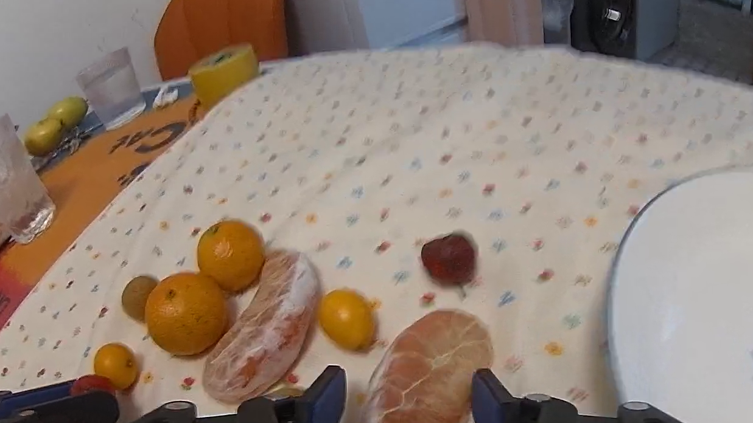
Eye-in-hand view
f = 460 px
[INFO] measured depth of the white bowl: 17 centimeters.
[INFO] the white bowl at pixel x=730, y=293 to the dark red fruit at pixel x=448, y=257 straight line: 14 centimeters.
